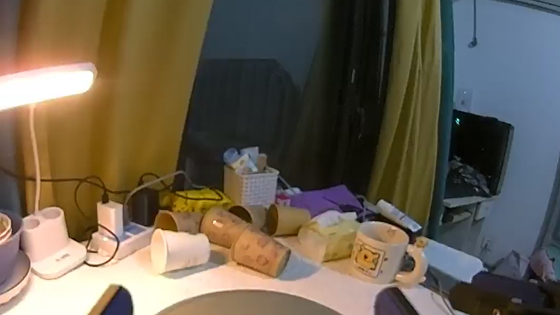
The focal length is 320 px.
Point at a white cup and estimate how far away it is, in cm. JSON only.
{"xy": [179, 251], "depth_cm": 49.2}
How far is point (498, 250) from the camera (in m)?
1.76
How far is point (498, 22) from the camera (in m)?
1.49
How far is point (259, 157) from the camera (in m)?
0.74
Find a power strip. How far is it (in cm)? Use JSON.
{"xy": [126, 240], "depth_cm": 53.8}
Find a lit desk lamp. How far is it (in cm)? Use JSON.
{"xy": [34, 89], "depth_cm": 28.7}
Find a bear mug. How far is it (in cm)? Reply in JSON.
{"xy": [382, 253], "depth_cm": 51.2}
